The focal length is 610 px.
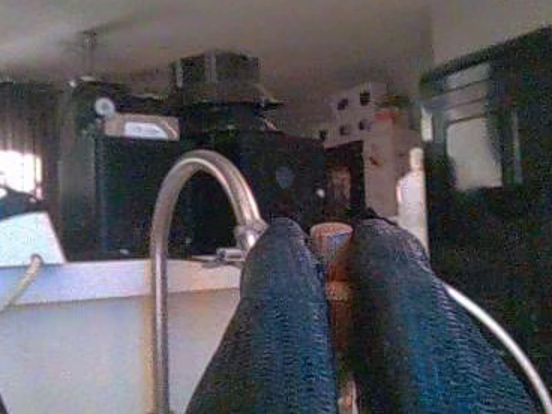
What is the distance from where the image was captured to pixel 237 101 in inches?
31.81

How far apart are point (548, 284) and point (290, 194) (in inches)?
12.70

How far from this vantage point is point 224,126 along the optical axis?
31.39 inches

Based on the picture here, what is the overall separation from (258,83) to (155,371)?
431mm

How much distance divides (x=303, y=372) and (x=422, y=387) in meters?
0.012

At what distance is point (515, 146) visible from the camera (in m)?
0.605

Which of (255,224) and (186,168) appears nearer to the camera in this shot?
(255,224)

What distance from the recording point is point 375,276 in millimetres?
81

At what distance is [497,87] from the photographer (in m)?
0.619

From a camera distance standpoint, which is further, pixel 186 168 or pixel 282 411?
pixel 186 168

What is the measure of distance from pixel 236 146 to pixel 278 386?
2.288 feet

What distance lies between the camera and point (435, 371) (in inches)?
2.52

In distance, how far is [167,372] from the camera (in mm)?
577

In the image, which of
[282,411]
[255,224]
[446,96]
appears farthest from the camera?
[446,96]

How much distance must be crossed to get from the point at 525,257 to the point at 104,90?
0.591 m

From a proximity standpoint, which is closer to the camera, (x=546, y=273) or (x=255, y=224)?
(x=255, y=224)

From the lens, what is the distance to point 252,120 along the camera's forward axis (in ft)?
2.672

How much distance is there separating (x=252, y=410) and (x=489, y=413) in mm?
24

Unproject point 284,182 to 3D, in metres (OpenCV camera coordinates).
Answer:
(0.011, -0.031, 0.769)

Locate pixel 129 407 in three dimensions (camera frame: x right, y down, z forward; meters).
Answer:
(-0.149, 0.205, 0.618)

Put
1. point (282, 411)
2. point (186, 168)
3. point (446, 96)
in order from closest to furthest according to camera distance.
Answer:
point (282, 411) < point (186, 168) < point (446, 96)

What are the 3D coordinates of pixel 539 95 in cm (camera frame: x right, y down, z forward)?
(25.2, -10.7, 57.8)

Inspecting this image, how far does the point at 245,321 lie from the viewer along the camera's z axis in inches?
2.86
